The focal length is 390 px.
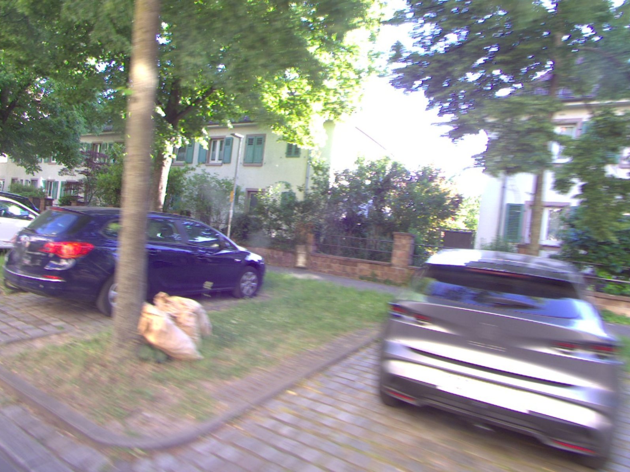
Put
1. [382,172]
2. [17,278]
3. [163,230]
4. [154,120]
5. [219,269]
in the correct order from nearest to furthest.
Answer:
[154,120], [17,278], [163,230], [219,269], [382,172]

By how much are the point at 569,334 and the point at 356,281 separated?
9503 millimetres

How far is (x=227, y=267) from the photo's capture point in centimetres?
707

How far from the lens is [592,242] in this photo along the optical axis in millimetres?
10107

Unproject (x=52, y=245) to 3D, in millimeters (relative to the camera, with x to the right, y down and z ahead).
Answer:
(-3388, 114, 4925)

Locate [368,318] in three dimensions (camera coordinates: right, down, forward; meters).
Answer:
(0.93, 1.39, 6.74)

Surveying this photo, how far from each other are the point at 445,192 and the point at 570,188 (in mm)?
10710

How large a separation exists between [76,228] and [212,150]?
1779cm

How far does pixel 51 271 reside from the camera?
185 inches

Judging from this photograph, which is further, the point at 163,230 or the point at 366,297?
the point at 366,297

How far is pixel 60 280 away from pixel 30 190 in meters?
27.0

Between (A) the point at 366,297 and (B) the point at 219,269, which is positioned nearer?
(B) the point at 219,269

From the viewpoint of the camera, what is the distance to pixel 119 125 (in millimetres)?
12378

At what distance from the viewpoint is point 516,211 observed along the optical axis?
46.0 ft

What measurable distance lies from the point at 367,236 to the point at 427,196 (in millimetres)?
2966

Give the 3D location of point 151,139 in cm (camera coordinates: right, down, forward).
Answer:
(-147, -83, 347)

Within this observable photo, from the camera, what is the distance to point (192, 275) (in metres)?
6.37

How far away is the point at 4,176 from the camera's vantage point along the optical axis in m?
34.1

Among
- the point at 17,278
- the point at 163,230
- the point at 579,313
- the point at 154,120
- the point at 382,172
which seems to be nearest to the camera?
the point at 579,313

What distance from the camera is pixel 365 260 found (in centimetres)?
1512

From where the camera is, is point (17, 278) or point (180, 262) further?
point (180, 262)

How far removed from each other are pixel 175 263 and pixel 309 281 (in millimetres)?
4476

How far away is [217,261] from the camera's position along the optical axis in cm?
687
